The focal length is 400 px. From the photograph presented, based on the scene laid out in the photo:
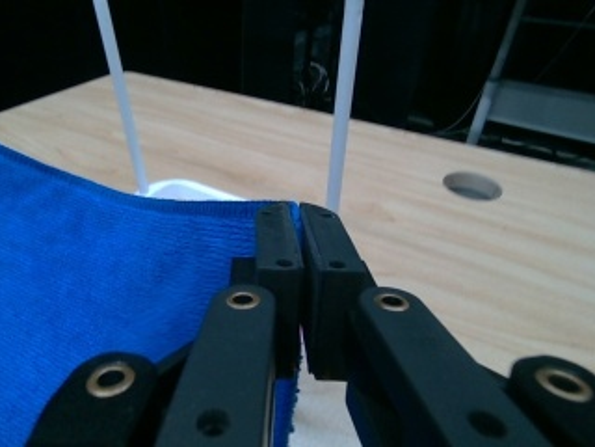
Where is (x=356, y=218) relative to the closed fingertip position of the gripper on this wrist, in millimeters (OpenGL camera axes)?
(48, 12, -220)

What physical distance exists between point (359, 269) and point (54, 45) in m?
1.35

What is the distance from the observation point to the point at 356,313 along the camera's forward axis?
0.07 meters

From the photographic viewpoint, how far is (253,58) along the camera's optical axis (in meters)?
1.57

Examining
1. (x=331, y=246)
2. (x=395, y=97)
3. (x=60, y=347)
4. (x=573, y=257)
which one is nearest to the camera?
(x=331, y=246)

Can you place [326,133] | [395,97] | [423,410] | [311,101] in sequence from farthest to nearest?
1. [311,101]
2. [395,97]
3. [326,133]
4. [423,410]

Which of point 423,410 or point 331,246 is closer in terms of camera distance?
point 423,410

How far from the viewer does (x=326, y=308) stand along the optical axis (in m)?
0.08

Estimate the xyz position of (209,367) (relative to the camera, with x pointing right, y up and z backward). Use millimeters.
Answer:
(-12, -20, -55)

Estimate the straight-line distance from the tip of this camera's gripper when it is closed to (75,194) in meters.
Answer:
0.12

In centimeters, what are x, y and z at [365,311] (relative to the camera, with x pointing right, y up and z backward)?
(1.1, -1.5, -6.9)

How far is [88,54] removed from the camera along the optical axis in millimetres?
1222

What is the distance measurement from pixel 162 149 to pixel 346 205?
0.21 metres

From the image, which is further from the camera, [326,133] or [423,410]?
[326,133]

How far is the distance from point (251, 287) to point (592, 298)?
27.9cm

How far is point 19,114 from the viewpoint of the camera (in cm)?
48.8

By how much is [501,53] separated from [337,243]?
1.55 meters

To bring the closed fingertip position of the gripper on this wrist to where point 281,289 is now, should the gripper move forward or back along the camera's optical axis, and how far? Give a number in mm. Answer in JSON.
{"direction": "back", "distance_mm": 33}

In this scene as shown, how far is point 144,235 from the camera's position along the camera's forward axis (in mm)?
164

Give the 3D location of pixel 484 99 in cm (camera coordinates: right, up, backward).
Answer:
(64.2, 42.8, -145.8)

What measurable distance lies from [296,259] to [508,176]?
0.37 m

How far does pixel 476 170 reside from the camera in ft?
1.32

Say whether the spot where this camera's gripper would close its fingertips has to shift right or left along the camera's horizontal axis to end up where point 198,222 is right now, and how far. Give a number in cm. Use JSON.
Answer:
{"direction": "left", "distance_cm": 3.8}

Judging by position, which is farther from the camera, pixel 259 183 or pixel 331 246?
pixel 259 183

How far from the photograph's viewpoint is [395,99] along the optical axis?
5.319ft

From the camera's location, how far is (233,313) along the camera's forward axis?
0.223 ft

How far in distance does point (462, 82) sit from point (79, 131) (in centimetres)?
171.7
